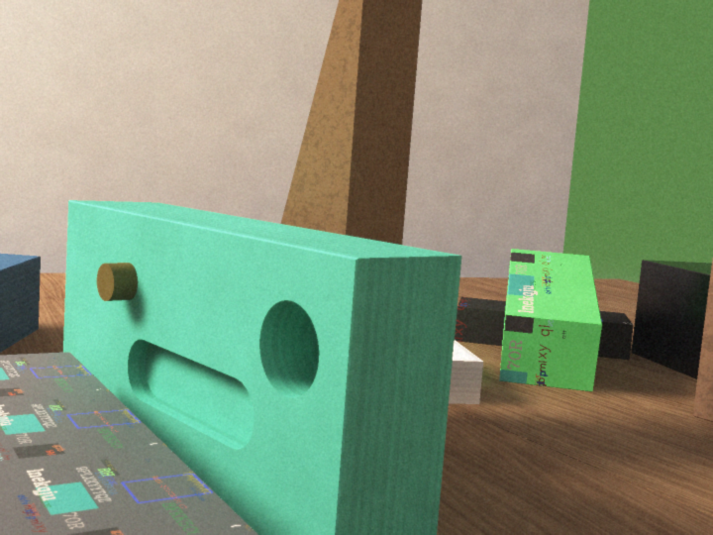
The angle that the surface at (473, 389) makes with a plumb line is 0 deg.
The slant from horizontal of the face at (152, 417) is 90 deg.
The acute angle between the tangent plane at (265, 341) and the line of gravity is 3 deg.
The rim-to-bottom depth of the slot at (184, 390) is 0.7 cm.
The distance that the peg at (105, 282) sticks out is 0.9 cm.
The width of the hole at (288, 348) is 2.7 cm.
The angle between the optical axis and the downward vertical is 83 deg.
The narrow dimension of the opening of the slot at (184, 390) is 2.2 cm.
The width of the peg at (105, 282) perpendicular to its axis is 1.3 cm.
